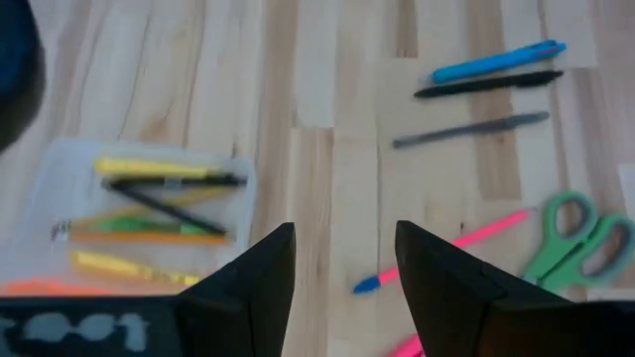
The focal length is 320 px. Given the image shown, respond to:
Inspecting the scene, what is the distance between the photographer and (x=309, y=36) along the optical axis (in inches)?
14.08

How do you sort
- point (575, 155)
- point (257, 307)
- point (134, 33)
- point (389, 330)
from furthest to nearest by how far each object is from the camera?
1. point (134, 33)
2. point (575, 155)
3. point (389, 330)
4. point (257, 307)

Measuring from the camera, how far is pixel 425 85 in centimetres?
33.1

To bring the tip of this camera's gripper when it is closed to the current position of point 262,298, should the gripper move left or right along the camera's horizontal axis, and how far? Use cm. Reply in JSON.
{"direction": "left", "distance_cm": 2.2}

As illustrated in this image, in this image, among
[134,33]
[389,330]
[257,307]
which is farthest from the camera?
[134,33]

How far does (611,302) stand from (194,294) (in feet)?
0.205

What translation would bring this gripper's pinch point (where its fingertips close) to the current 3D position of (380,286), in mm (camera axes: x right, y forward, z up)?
(44, 178, -74)

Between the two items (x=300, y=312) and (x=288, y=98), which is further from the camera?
(x=288, y=98)

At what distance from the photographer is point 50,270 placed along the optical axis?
0.313 metres

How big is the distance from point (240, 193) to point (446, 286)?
26.8 centimetres

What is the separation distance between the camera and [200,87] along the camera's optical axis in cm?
35.3

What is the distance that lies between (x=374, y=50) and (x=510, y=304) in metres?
0.335

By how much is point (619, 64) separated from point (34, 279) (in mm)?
595

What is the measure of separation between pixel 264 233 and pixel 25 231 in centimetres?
25.1

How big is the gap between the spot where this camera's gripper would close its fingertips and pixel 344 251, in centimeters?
19.5

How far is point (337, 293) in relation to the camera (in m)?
0.290

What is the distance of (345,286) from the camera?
0.955ft

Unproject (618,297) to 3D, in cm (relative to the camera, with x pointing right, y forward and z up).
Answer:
(25.3, 27.0, -9.7)

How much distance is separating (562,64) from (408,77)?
0.511 ft

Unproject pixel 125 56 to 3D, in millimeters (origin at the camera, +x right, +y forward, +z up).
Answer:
(-227, 373, 147)

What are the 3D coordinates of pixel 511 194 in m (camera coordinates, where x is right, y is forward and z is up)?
(0.179, 0.298, -0.012)

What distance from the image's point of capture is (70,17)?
393 millimetres

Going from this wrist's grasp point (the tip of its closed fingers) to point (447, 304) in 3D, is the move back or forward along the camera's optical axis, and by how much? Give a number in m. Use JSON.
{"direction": "back", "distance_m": 0.038}

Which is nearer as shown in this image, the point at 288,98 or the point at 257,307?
the point at 257,307

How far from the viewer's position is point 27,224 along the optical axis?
32.9cm

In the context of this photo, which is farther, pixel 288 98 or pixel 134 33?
pixel 134 33

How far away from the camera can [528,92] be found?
1.052 ft
